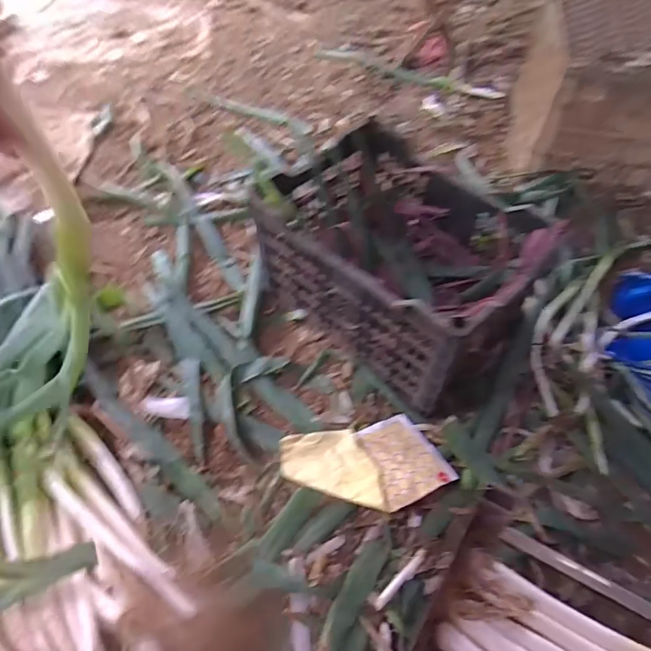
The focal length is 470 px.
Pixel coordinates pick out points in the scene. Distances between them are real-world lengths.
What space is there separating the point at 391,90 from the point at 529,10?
0.84m

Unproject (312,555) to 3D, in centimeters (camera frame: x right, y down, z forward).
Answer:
(-2.1, 36.0, 70.9)

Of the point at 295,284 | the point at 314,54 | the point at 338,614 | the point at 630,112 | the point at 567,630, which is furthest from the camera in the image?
the point at 314,54

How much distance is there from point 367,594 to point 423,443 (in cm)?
25.1

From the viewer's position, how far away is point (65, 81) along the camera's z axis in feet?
5.18

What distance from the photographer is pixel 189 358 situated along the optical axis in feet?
3.12

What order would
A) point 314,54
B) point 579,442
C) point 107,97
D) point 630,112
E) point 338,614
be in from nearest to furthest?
point 338,614 → point 579,442 → point 630,112 → point 107,97 → point 314,54

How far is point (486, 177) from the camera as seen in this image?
1.29 m

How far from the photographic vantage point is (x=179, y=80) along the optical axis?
1.59 meters

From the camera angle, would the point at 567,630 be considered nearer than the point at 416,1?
Yes

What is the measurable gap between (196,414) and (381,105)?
111.9cm

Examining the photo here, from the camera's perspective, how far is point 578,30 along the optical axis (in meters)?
1.16

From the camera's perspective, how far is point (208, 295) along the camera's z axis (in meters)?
1.04

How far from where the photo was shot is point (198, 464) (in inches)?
32.25

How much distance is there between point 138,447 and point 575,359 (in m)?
0.85

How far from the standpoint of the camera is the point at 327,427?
2.697ft

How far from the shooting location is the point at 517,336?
96.5 cm

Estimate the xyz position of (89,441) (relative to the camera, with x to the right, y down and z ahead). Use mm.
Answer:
(-396, 199, 812)

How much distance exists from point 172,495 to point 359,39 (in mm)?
1689

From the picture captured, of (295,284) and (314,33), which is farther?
(314,33)

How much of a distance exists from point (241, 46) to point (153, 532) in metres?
1.64

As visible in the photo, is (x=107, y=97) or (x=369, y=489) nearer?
(x=369, y=489)

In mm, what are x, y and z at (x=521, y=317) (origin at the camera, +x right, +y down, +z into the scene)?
(422, -14, 987)
